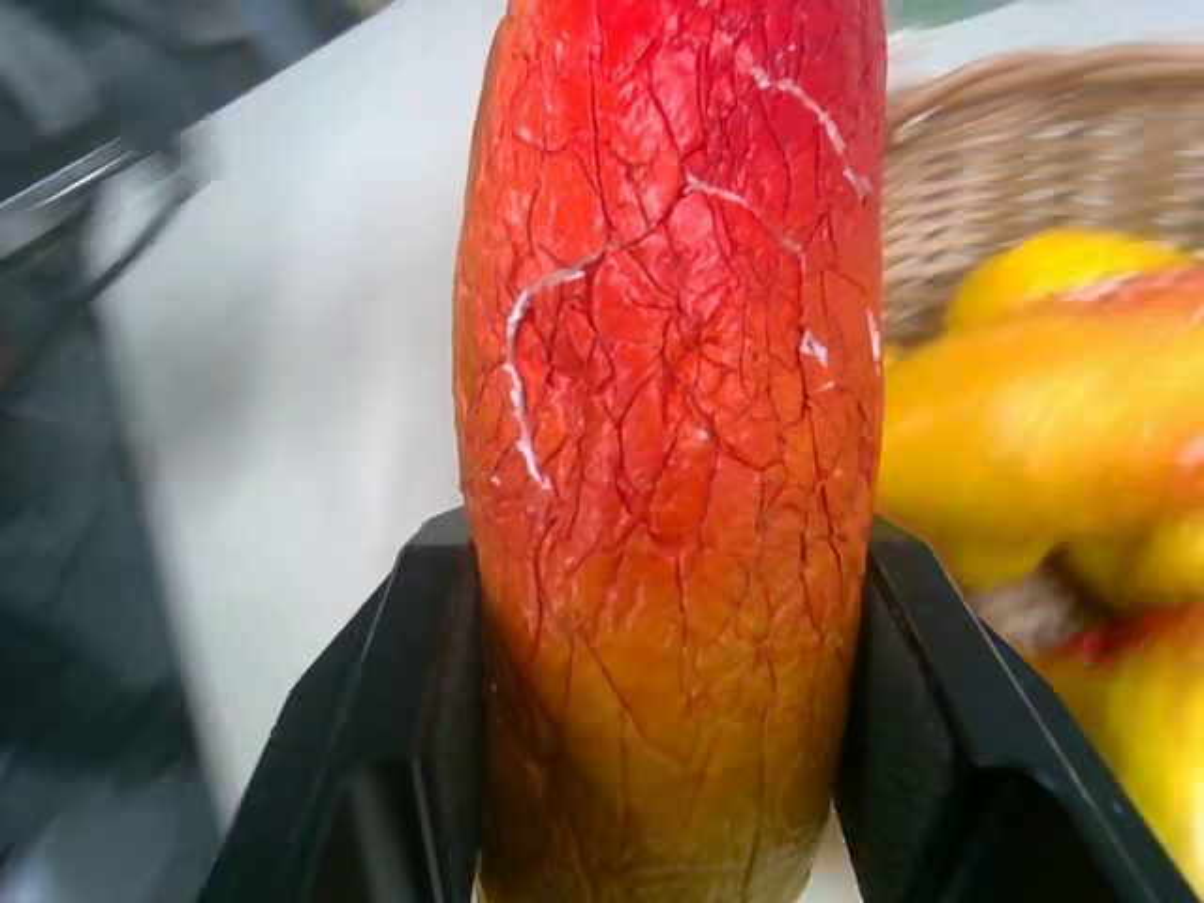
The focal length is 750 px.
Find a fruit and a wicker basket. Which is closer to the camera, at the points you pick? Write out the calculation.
Fruit: pixel (670, 262), depth: about 6.2 cm
Wicker basket: pixel (1018, 145), depth: about 21.4 cm
Depths: 6.2 < 21.4
Closer: fruit
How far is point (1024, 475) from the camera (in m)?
0.14
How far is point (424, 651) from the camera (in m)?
0.06
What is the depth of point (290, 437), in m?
0.35
